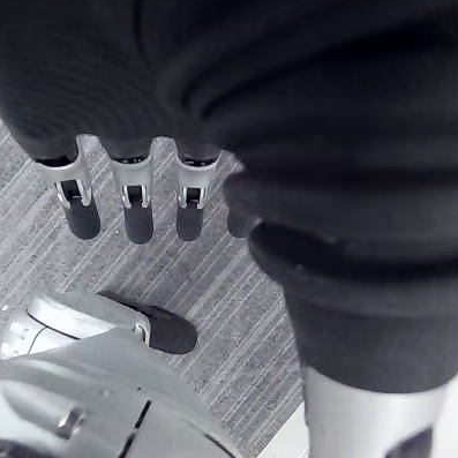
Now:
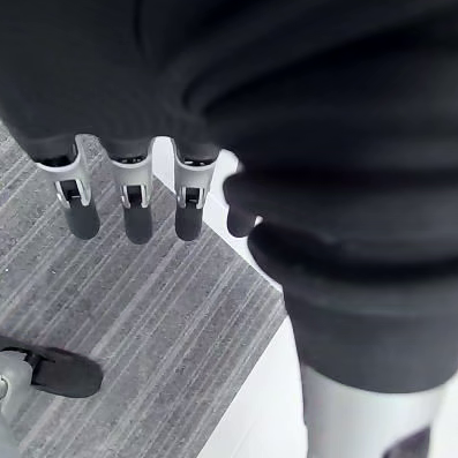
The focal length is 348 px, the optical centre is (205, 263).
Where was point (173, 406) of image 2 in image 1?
[263, 372]
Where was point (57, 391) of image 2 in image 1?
[157, 346]
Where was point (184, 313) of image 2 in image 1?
hidden
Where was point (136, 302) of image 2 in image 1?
[231, 269]
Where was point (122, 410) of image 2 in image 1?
[214, 370]
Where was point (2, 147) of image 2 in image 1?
hidden
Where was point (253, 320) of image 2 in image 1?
hidden
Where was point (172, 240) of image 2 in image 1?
hidden
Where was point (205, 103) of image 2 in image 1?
on the gripper
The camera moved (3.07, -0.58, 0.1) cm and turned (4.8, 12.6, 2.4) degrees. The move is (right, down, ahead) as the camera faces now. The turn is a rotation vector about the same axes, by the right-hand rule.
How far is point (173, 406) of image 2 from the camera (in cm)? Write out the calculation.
Same point in image 1: (263, 372)
Lens distortion: small
With the camera's turn undone = (263, 372) rotated by (-4.8, -12.6, -2.4) degrees = (192, 402)
Parallax in x = 192 - 173 = 19 px
Pixels from centre = 192 - 205 = -13 px
Depth = (focal length * move right - pixels from centre * move ahead) / parallax = (348 * 3.07 - (-13) * 0.1) / 19 = (1068.36 - (-1.3)) / 19 = 1069.66 / 19 = 56.3 cm
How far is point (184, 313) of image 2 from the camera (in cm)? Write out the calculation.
Same point in image 1: hidden, so can't triangulate
Depth ~ 58.1 cm
